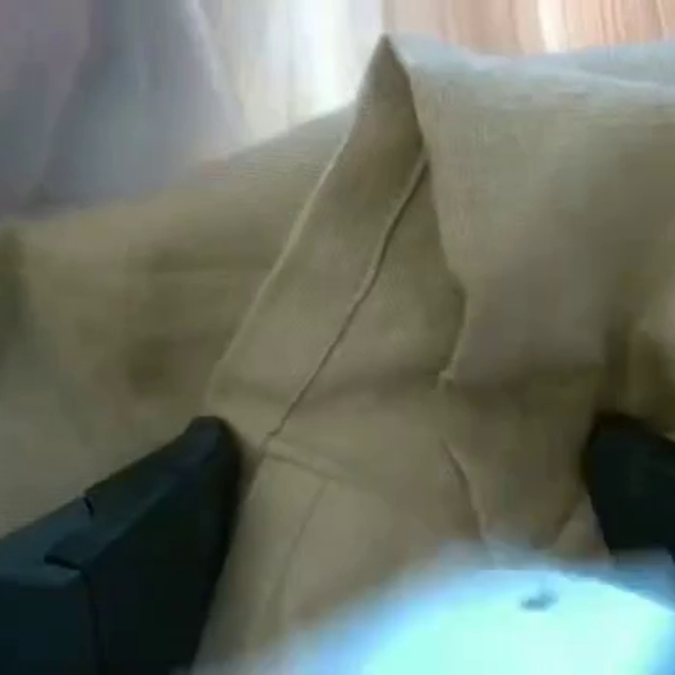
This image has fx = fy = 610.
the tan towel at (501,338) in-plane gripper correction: Right by 0.013 m, up by 0.024 m.
